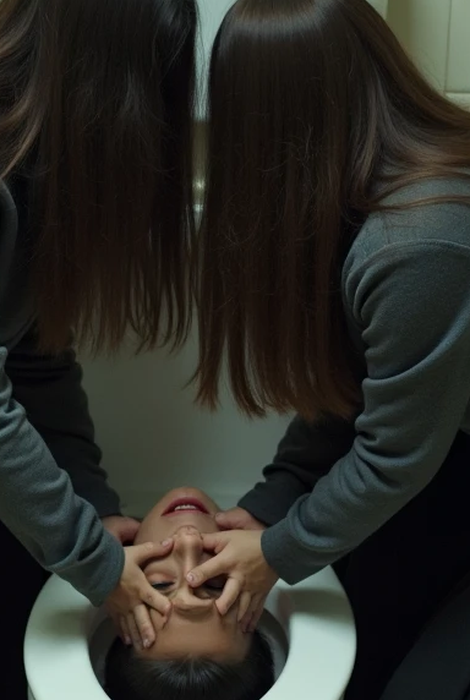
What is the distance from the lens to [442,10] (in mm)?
1506

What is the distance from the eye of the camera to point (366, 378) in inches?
42.7

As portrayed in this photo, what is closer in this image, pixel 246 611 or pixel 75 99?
pixel 75 99

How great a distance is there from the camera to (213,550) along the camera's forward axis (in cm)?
118

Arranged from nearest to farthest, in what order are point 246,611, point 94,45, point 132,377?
point 94,45 < point 246,611 < point 132,377

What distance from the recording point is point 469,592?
3.95 ft

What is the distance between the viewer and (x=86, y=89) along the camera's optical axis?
0.98 meters

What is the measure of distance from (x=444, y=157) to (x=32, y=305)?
1.27ft

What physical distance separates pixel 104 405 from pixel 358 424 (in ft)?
1.37

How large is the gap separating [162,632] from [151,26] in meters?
0.53

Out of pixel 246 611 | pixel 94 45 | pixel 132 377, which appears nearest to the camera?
pixel 94 45

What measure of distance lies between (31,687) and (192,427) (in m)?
0.40

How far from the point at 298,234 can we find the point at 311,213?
20 millimetres

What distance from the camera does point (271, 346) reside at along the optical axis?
1.06 metres

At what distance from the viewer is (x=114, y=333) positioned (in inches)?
42.6

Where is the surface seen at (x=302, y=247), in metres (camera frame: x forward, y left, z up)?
(1.02, -0.05, 0.08)

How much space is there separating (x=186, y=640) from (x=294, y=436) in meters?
0.27

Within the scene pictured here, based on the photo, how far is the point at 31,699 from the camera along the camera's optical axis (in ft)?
3.67

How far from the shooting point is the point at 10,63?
102 centimetres

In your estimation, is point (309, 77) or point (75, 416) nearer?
point (309, 77)

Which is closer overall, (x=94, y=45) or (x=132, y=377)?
(x=94, y=45)

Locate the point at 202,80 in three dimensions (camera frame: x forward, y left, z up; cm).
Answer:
(108, 3, 23)

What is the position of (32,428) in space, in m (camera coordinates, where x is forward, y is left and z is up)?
(1.06, 0.17, -0.07)
